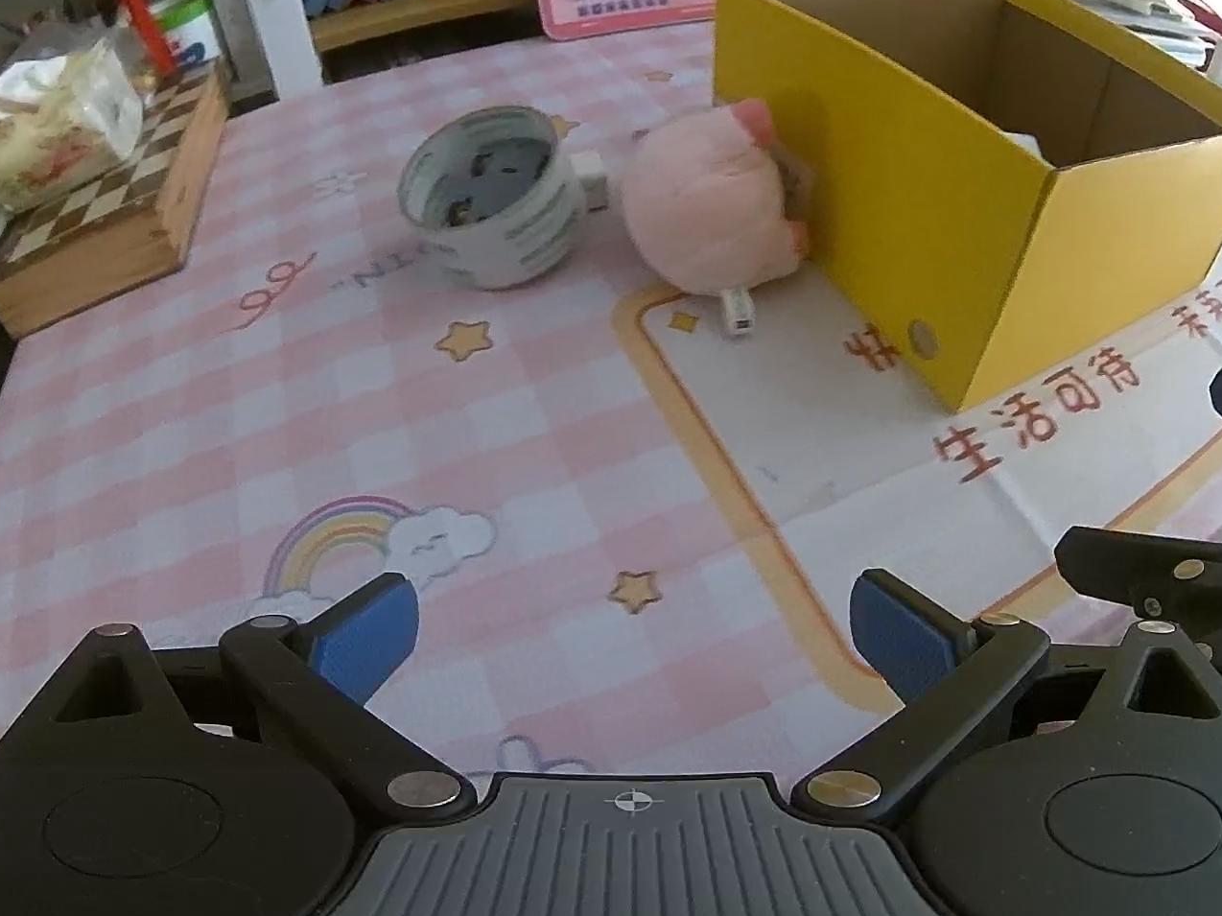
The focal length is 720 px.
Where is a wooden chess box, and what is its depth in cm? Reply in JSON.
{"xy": [116, 206], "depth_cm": 33.7}
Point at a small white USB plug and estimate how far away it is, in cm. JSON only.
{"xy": [737, 312], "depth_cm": 30.6}
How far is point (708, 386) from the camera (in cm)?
29.4
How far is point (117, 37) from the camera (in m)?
0.439
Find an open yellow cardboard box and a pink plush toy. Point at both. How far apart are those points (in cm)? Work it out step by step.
Open yellow cardboard box: pixel (941, 216), depth ≈ 24.6 cm
Pink plush toy: pixel (711, 206), depth ≈ 28.4 cm
Offset in the image plane ≈ 8.4 cm
Depth offset = 28.4 - 24.6 = 3.8 cm
Distance = sqrt(offset in the image plane^2 + depth offset^2) = sqrt(8.4^2 + 3.8^2) = 9.2 cm
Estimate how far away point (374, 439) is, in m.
0.280
